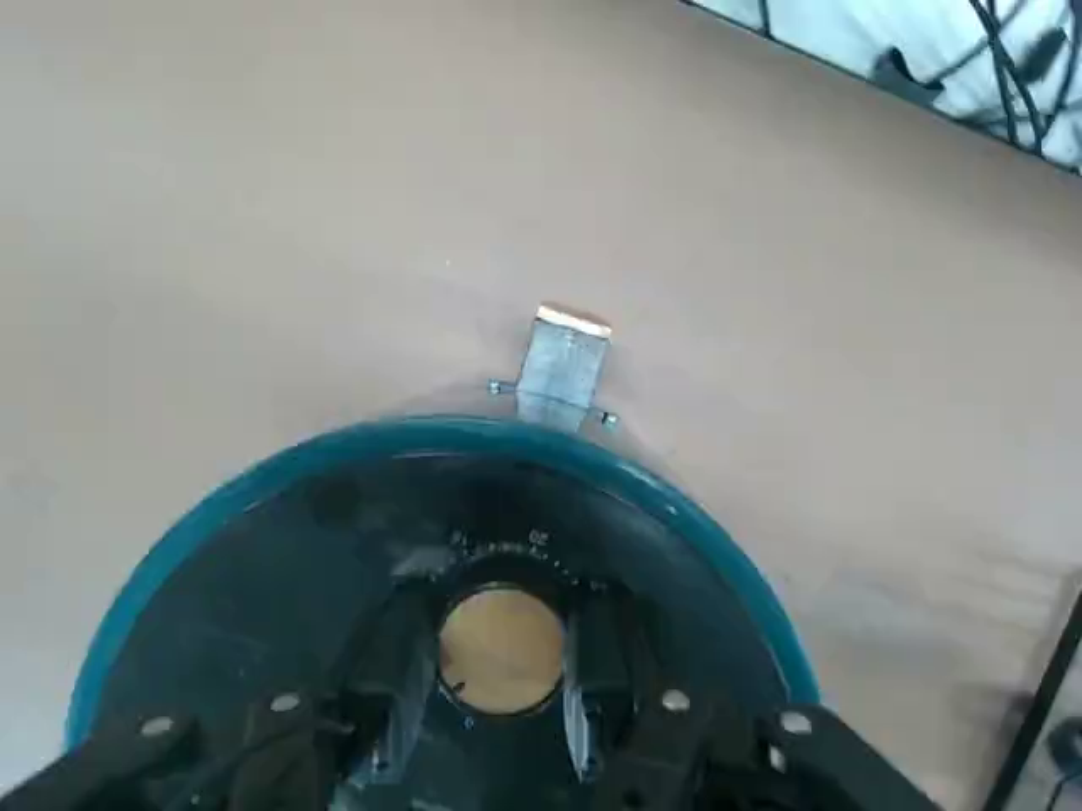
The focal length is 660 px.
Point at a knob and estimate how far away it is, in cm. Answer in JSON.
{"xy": [499, 646], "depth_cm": 15.3}
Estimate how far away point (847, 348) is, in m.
0.425
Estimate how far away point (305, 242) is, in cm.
42.3
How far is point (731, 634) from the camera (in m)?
0.173
